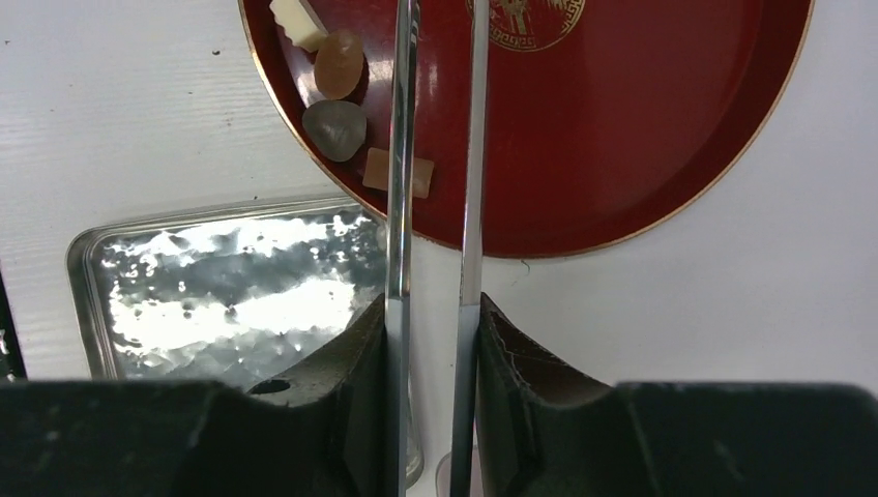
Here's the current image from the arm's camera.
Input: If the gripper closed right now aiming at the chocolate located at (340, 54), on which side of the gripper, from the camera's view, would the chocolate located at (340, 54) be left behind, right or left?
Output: left
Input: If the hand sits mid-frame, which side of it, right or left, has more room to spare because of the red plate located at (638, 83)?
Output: left
